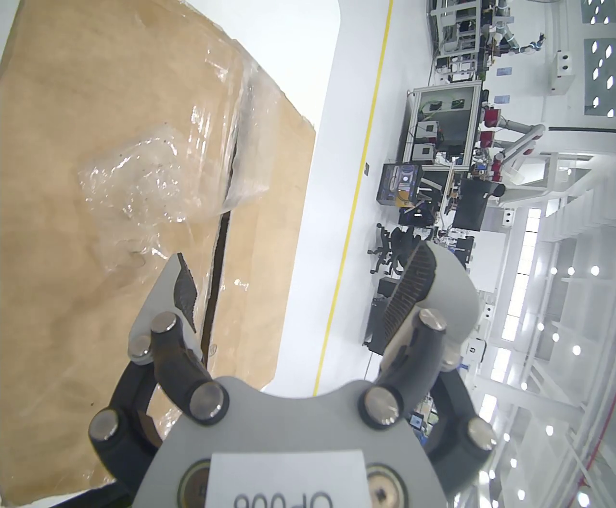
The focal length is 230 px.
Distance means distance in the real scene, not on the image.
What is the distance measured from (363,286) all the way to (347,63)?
94.52 inches

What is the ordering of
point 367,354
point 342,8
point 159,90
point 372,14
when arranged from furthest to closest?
point 367,354
point 372,14
point 342,8
point 159,90

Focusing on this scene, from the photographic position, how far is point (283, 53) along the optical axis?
413 millimetres

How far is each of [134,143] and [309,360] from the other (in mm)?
2370

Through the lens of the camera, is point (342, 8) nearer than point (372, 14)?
Yes

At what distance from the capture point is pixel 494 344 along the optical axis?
193.64 inches

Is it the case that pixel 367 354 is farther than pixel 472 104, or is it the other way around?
pixel 367 354

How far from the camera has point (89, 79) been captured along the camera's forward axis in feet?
0.33

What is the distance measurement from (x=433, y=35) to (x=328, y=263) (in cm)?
466.3

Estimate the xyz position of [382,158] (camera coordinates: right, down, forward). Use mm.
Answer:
(1044, -1082, 2686)

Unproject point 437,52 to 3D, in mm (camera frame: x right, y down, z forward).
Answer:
(2656, -3676, 3878)

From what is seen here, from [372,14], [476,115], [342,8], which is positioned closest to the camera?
[342,8]

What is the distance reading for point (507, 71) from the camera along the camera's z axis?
4.18m

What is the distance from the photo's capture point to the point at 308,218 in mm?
1691

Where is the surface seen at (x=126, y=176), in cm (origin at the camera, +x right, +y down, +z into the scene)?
(-9.1, -4.0, 12.3)

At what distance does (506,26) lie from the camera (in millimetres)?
3346

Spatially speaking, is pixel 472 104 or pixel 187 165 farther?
pixel 472 104

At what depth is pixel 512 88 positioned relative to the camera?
420.8cm

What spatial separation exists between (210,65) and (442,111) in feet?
12.54

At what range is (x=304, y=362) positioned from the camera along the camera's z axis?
214.6 cm

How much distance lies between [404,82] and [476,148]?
1558mm

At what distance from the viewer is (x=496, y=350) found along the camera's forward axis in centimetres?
489.5

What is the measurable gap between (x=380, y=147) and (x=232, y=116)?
110.81 inches
